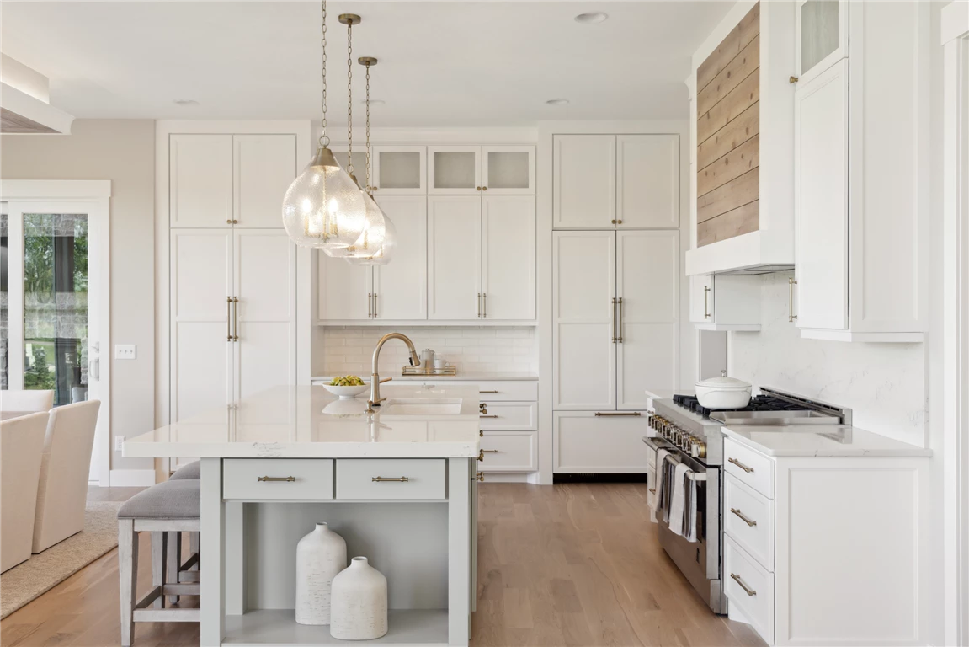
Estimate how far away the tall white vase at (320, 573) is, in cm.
262.7
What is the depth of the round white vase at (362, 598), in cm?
250.8
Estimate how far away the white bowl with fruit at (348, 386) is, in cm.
344.9
